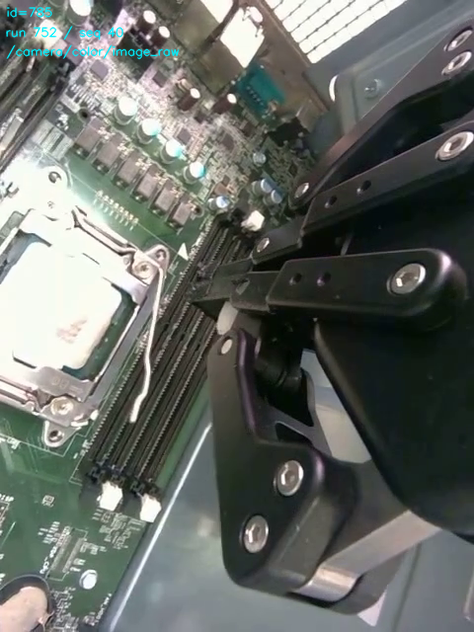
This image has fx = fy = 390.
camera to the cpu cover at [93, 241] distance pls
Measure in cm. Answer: It's about 16.7 cm away.
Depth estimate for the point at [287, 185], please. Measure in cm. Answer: The depth is 23.6 cm.
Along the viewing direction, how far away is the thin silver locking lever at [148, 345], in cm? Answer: It's roughly 18.7 cm from the lens.
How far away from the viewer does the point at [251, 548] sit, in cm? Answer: 6.9 cm.
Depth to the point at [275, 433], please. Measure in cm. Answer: It's about 8.5 cm away.
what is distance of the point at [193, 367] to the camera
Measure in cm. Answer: Around 20.2 cm.
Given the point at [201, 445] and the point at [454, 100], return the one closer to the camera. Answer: That would be the point at [454, 100].
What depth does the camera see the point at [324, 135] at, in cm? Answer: It's 22.5 cm away.
